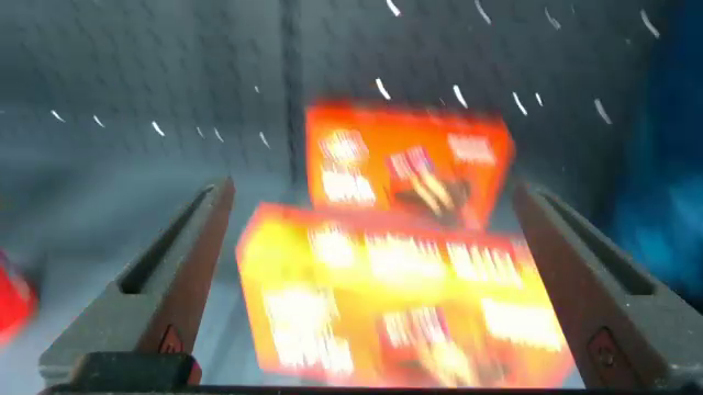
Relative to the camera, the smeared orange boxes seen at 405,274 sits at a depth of 23 cm.
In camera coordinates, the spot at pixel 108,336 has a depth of 6 cm.
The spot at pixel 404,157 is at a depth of 38 cm.
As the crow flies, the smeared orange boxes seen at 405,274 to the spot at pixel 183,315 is 16 cm.
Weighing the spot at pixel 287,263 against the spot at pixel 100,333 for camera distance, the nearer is the spot at pixel 100,333.
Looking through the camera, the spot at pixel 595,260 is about 8 cm away.
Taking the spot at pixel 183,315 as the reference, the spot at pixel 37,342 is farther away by 19 cm.
